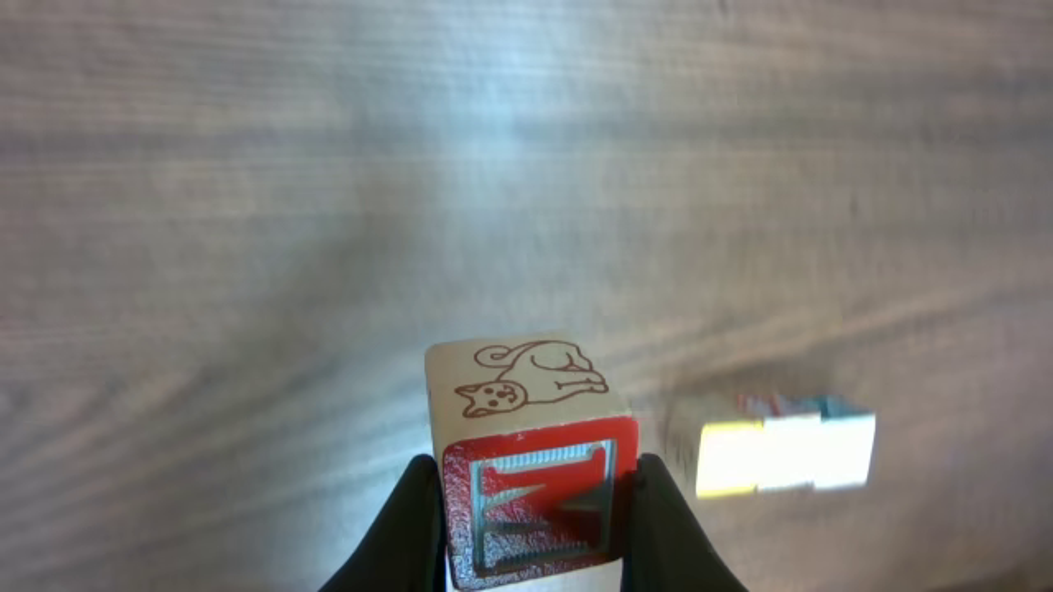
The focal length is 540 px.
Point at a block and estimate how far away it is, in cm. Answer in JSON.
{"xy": [535, 434], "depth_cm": 7.9}
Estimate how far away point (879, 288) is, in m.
0.265
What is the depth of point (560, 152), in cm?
21.9
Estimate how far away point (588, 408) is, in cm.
8.3
